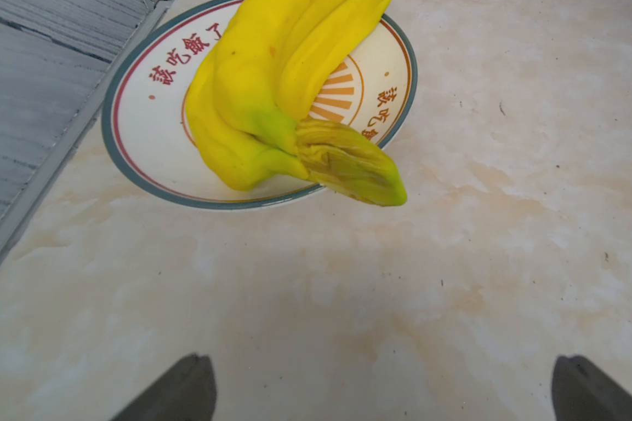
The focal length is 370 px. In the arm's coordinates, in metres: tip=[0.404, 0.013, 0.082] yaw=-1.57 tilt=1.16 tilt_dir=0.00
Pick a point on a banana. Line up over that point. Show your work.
Banana: at (345, 27)
Going straight down, the gripper lands at: (373, 411)
Offset right in the image: about -0.017 m
Offset up in the image: about 0.197 m
Image right, in the arm's axes = (cos(yaw), sin(yaw)) = (cos(-1.57), sin(-1.57)) = (0.001, -1.000)
Image up, in the arm's axes = (-sin(yaw), cos(yaw)) = (1.000, 0.001)
Move = offset right * image right + offset up * image up = -0.017 * (0.001, -1.000) + 0.197 * (1.000, 0.001) = (0.197, 0.017) m
New position = tip + move = (0.404, 0.013) + (0.197, 0.017) = (0.601, 0.030) m
Distance to move = sqrt(0.197^2 + 0.017^2) = 0.198 m
Already lined up (within 0.02 m)? 0.198 >= 0.02, so no
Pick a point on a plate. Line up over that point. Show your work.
Plate: at (364, 98)
Going straight down, the gripper lands at: (373, 411)
Offset right in the image: about -0.005 m
Offset up in the image: about 0.165 m
Image right, in the arm's axes = (cos(yaw), sin(yaw)) = (cos(-1.57), sin(-1.57)) = (0.001, -1.000)
Image up, in the arm's axes = (-sin(yaw), cos(yaw)) = (1.000, 0.001)
Move = offset right * image right + offset up * image up = -0.005 * (0.001, -1.000) + 0.165 * (1.000, 0.001) = (0.165, 0.005) m
New position = tip + move = (0.404, 0.013) + (0.165, 0.005) = (0.569, 0.018) m
Distance to move = sqrt(0.165^2 + 0.005^2) = 0.165 m
Already lined up (within 0.02 m)? 0.165 >= 0.02, so no
